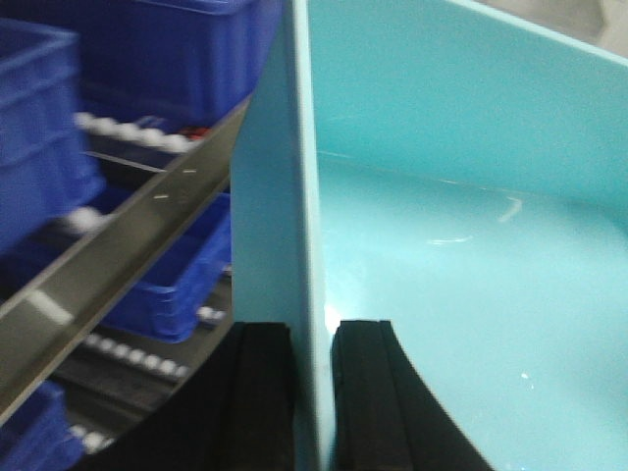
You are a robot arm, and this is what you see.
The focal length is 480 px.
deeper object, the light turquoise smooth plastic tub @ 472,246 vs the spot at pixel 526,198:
the spot at pixel 526,198
